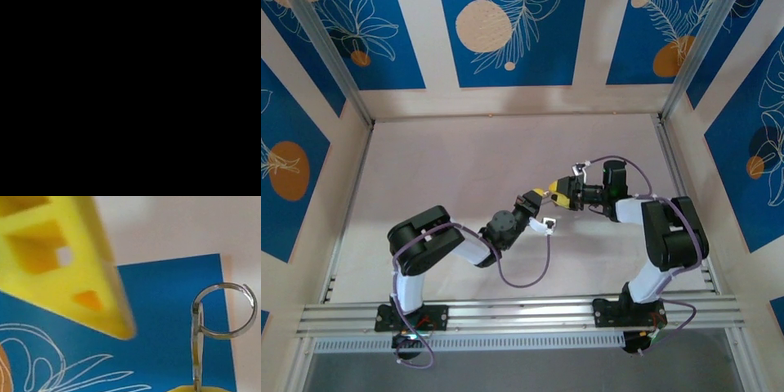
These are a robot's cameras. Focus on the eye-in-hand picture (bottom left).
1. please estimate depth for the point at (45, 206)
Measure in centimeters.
7.5 cm.
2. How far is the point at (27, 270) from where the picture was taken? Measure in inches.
3.2 in.
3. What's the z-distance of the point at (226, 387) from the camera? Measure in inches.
20.9 in.
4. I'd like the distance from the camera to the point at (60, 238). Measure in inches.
3.3 in.
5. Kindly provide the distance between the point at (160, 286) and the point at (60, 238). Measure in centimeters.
49.1 cm.
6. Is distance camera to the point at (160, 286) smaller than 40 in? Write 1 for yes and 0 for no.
1
